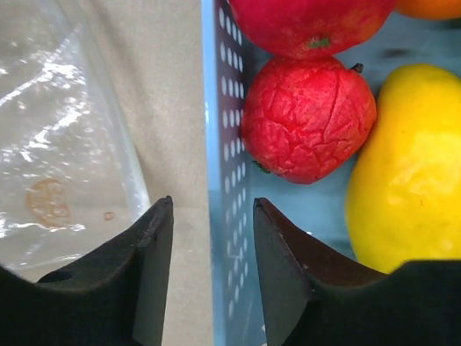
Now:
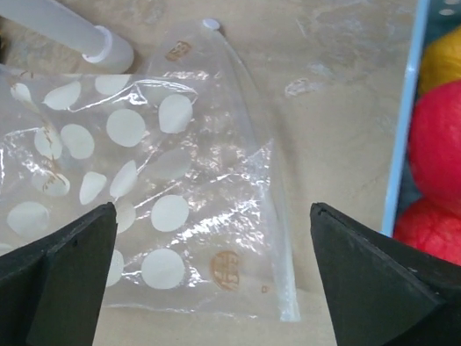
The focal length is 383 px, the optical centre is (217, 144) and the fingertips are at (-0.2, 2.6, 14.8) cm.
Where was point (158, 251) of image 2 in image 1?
out of view
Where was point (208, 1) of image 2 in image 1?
out of view
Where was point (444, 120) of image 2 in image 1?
out of view
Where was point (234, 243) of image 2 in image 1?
[53, 168]
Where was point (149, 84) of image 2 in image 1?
out of view
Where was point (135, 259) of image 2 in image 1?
out of view
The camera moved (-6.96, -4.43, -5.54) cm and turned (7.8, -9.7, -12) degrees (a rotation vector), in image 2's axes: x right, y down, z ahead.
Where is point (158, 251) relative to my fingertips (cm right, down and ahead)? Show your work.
Same point in image 1: out of view, so can't triangulate
Depth by eye ≈ 27.0 cm
Right of the camera = (x - centre x) · depth / focal length = (158 - 217) · 27.0 / 383 = -4.2 cm
Down from the camera = (y - centre y) · depth / focal length = (251 - 144) · 27.0 / 383 = 7.5 cm
From the fingertips = (right, down, depth) - fingertips = (-4.2, 7.5, 27.0) - (-0.2, 2.6, 14.8) = (-4.0, 4.9, 12.2) cm
Between the fingers? no
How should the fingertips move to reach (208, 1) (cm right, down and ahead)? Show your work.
Same point in image 1: out of view, so can't triangulate
Depth by eye ≈ 35.9 cm
Right of the camera = (x - centre x) · depth / focal length = (208 - 217) · 35.9 / 383 = -0.8 cm
Down from the camera = (y - centre y) · depth / focal length = (1 - 144) · 35.9 / 383 = -13.4 cm
From the fingertips = (right, down, depth) - fingertips = (-0.8, -13.4, 35.9) - (-0.2, 2.6, 14.8) = (-0.6, -16.0, 21.1) cm
Between the fingers? no
